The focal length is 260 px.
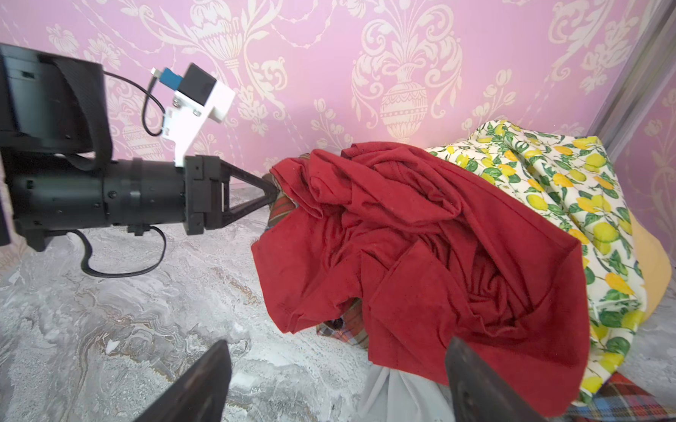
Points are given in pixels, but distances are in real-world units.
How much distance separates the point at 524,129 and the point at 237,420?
0.553m

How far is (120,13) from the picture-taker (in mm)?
383

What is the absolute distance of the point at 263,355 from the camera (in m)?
0.327

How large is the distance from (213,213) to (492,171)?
13.89 inches

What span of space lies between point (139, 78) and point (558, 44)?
67.4 centimetres

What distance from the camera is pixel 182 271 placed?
444mm

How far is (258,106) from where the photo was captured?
466 millimetres

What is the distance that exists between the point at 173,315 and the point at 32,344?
239mm

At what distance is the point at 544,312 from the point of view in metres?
0.219

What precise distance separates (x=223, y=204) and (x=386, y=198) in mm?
176

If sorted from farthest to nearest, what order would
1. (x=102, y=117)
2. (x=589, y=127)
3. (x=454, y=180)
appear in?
1. (x=589, y=127)
2. (x=454, y=180)
3. (x=102, y=117)

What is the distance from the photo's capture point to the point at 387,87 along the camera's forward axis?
421mm

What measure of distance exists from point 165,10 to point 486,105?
1.713 ft

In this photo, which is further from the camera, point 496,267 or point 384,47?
point 384,47

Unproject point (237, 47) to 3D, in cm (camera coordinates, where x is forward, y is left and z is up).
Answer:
(40.1, 16.1, 24.4)

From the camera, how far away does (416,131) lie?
18.56 inches

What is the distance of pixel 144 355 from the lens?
14.05 inches

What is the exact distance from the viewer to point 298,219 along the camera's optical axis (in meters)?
0.306

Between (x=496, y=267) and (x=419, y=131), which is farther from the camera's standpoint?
(x=419, y=131)

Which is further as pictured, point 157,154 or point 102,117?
point 157,154

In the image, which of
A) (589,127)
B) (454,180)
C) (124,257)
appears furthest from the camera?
(124,257)

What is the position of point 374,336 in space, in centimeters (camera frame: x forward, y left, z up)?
(26.5, -3.8, -12.1)

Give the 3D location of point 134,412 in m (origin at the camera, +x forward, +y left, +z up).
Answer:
(0.312, 0.249, -0.231)
